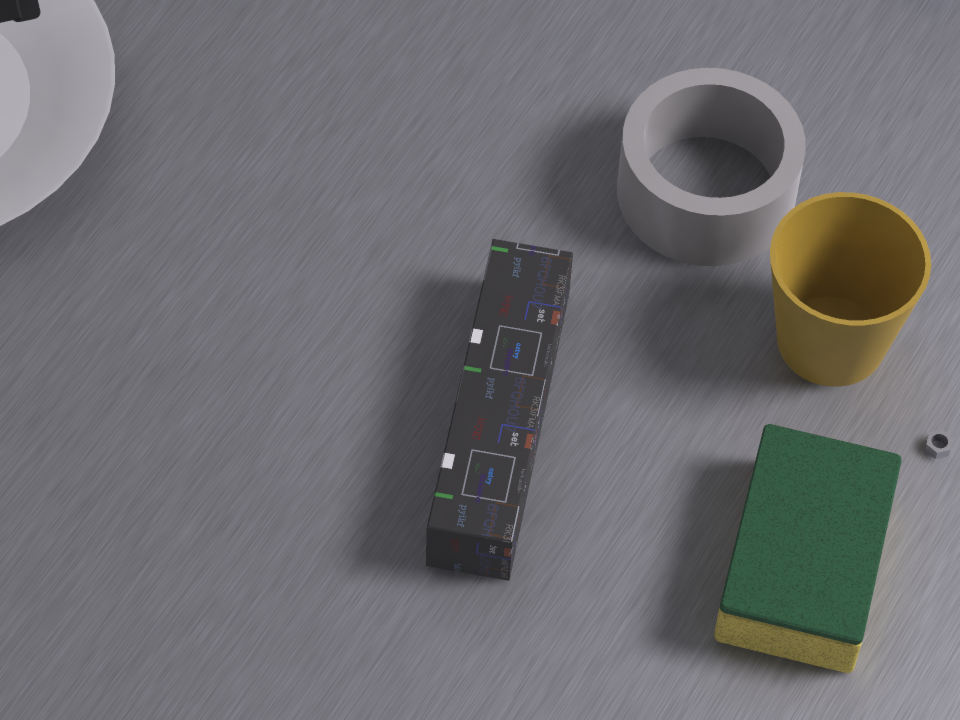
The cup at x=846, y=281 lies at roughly 158 centimeters from the camera.
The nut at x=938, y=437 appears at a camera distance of 155 centimeters.
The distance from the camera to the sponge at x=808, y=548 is 147 centimeters.
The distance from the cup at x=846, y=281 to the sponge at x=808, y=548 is 18 centimeters.
